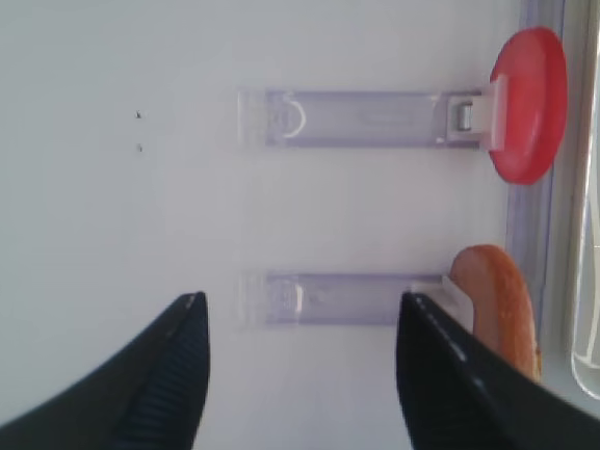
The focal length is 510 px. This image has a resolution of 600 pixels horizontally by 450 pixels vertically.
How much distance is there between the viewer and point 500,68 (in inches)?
10.45

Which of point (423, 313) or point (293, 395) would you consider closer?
point (423, 313)

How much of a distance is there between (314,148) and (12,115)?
0.184 m

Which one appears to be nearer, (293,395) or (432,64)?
(432,64)

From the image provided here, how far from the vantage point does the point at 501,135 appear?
0.263 m

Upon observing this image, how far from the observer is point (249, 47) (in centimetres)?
30.1

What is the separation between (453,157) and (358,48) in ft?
0.290

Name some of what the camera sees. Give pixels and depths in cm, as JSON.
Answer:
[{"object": "tomato slice", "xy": [529, 105], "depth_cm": 23.6}]

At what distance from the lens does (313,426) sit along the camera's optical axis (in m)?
0.341

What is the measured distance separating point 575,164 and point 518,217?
46mm

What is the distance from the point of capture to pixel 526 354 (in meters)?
0.228

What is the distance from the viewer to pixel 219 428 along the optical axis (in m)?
0.342

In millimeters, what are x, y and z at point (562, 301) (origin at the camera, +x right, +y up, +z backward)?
(164, -48, -324)

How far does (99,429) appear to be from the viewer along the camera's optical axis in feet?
0.220

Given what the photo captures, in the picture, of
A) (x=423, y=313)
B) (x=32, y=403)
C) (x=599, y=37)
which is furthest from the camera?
(x=32, y=403)

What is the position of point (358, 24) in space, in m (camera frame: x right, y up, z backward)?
(0.035, 0.120, -0.298)

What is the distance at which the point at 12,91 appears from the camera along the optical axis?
12.06 inches

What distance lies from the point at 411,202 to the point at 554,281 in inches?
4.02
